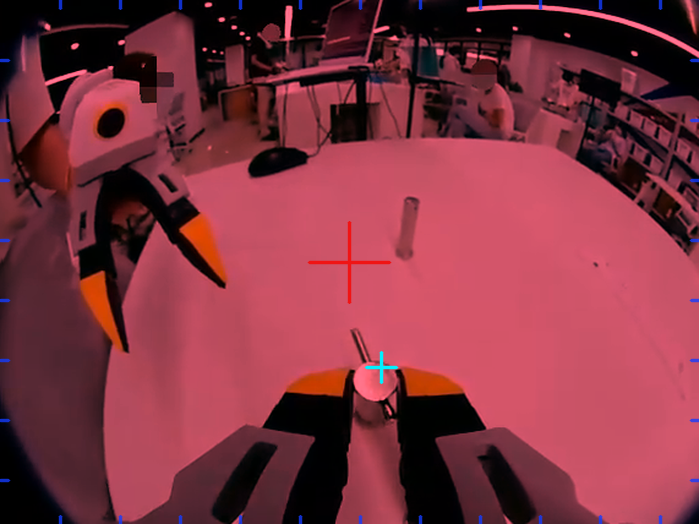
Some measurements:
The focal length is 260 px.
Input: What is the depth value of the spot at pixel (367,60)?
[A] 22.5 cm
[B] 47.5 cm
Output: [B] 47.5 cm
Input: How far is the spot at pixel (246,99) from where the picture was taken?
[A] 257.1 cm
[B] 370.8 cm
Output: [B] 370.8 cm
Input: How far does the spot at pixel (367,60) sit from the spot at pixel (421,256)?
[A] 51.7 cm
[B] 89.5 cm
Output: [A] 51.7 cm
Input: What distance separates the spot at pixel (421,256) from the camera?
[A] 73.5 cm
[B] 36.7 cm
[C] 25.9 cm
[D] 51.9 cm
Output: [C] 25.9 cm
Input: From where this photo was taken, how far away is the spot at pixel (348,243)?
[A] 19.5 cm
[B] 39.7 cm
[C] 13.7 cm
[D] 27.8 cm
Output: [D] 27.8 cm
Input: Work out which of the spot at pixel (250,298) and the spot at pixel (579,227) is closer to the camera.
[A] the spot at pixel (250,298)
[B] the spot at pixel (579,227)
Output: [A] the spot at pixel (250,298)
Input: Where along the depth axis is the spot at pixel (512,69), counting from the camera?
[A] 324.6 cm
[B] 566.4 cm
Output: [A] 324.6 cm
